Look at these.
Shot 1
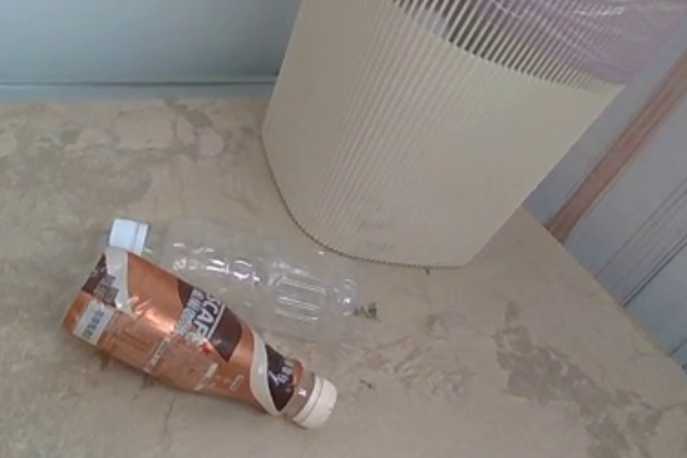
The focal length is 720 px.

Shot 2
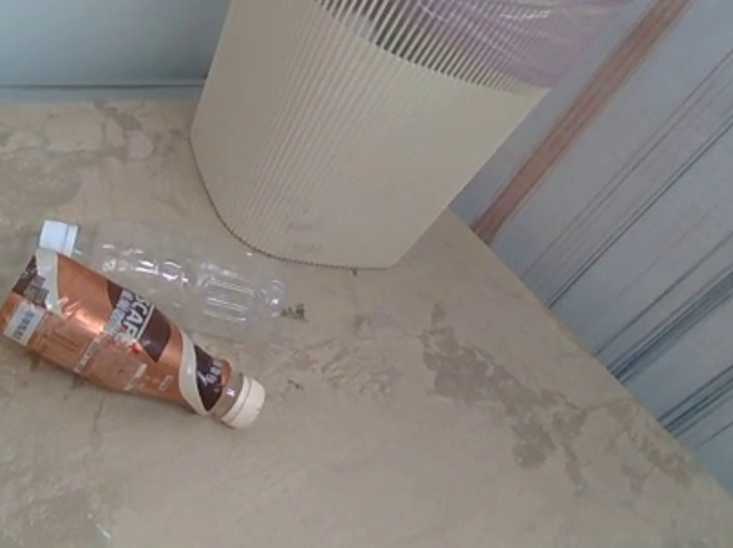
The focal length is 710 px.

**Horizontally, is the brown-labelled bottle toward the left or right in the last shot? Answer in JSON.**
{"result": "left"}

